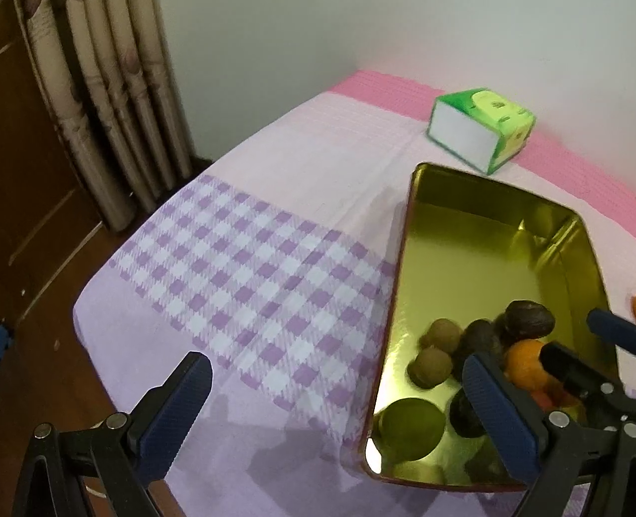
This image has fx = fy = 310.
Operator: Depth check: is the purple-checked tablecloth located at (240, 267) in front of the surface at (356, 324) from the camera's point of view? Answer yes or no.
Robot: No
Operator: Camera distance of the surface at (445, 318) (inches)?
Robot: 8.0 inches
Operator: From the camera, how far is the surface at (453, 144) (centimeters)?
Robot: 32.3 centimeters
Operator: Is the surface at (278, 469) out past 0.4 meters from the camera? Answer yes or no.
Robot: No
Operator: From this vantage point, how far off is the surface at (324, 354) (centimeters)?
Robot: 19.2 centimeters
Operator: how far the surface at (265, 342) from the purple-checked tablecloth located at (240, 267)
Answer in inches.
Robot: 2.6 inches
